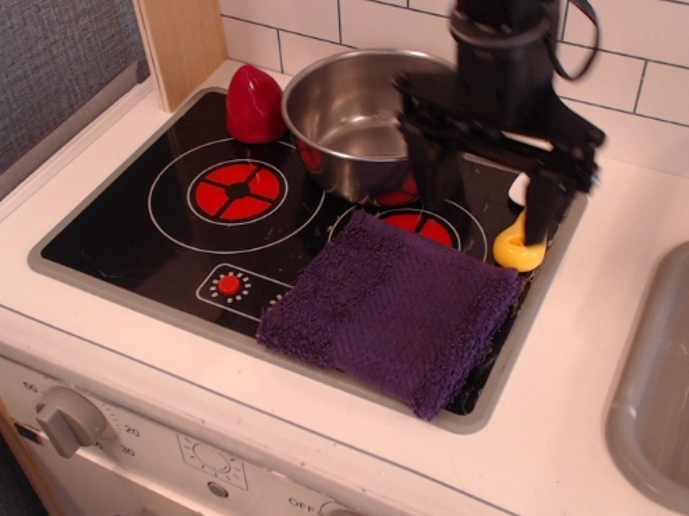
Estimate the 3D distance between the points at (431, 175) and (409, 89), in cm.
4.5
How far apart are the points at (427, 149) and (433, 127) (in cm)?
1.1
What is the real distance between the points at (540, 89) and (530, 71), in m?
0.021
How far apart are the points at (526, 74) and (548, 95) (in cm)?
2.7
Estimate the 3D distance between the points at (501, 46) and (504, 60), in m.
0.012
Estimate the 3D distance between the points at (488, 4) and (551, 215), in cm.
10.1
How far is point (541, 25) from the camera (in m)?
0.341
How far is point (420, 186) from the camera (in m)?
0.422
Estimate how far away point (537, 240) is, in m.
0.402
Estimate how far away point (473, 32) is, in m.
0.341
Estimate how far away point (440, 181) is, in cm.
42.7
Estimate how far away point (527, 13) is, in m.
0.338
